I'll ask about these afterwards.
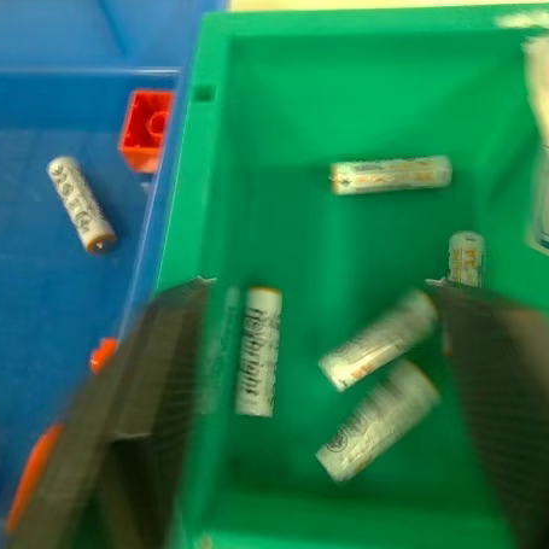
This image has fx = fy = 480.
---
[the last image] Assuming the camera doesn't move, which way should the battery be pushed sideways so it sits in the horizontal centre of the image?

right

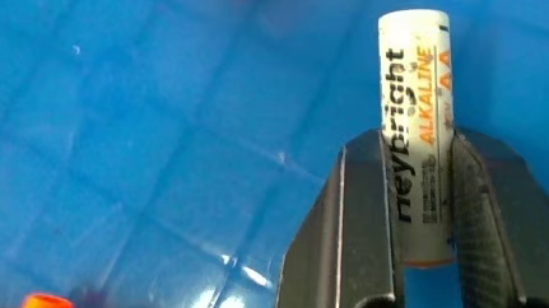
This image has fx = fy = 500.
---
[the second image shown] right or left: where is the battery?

right

